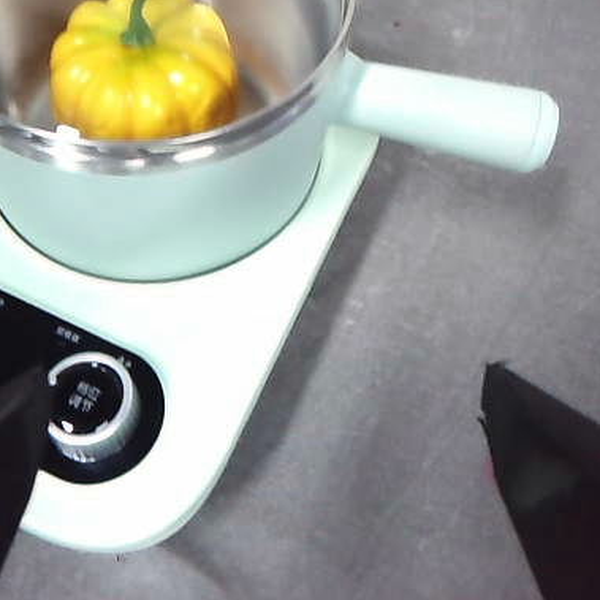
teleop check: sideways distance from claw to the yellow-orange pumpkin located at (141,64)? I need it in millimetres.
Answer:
50 millimetres to the left
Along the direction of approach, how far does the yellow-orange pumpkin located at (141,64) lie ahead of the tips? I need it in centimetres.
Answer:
approximately 18.5 centimetres
